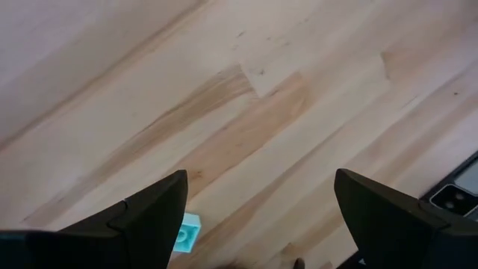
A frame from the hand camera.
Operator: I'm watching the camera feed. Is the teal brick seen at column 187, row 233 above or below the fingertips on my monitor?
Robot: below
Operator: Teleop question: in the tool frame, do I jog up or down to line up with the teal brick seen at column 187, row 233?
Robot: down
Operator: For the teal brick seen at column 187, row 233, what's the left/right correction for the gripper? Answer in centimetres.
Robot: 6.3cm to the left
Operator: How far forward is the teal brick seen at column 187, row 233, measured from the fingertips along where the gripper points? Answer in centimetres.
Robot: 9.3cm
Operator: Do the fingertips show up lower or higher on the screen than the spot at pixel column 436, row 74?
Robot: lower
